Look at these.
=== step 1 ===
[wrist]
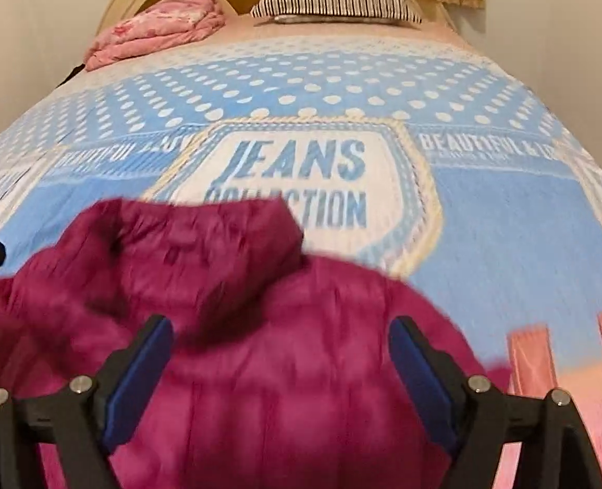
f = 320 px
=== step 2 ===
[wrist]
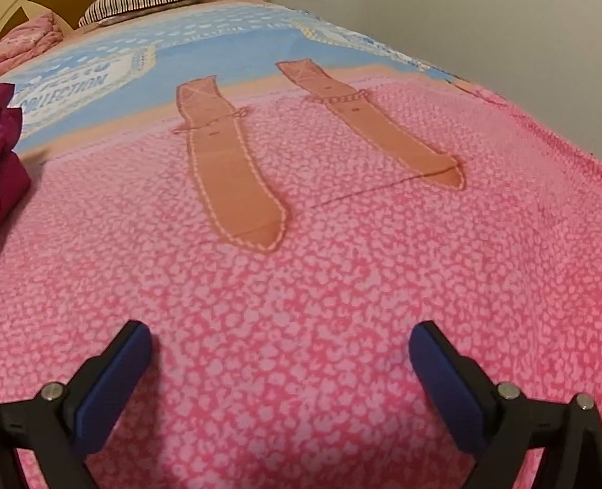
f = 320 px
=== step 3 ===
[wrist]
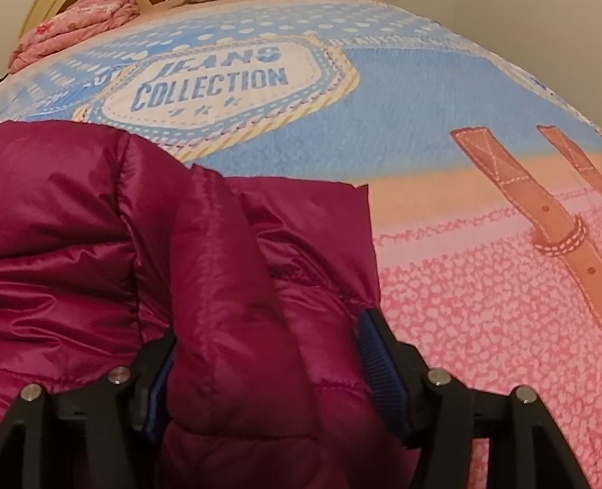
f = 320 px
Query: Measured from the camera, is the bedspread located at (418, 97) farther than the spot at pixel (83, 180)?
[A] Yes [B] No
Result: A
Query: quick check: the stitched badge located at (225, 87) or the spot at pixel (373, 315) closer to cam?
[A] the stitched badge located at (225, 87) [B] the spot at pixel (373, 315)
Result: B
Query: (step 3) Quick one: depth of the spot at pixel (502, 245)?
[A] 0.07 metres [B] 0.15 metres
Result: B
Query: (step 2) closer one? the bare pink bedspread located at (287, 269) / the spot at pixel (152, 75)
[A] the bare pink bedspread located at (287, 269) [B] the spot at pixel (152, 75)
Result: A
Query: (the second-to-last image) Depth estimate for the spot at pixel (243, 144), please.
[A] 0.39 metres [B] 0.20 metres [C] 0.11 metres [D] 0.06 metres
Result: B
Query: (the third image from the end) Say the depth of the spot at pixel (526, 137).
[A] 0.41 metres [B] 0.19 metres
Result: A
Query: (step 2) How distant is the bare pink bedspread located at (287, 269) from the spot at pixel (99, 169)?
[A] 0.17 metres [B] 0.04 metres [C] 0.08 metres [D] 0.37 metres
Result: A
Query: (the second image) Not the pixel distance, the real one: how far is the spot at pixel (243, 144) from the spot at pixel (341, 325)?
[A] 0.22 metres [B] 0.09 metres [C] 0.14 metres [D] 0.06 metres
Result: C
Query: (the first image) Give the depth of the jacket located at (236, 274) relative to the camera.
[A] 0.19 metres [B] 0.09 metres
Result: A
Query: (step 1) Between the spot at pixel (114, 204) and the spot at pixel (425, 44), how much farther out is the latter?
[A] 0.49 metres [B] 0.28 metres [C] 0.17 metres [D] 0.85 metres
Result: A
